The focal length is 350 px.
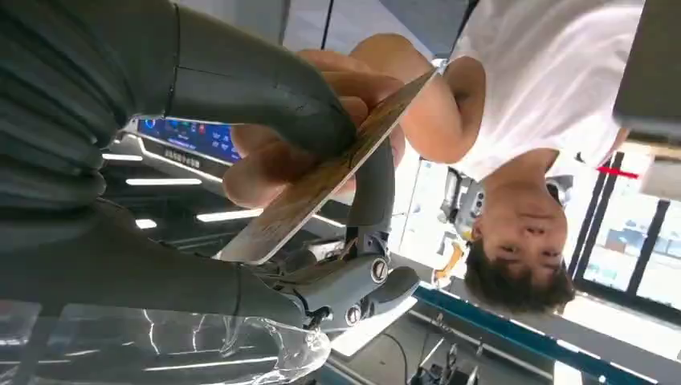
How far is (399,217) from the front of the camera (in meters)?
5.695

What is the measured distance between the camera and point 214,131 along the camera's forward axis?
258.98 inches
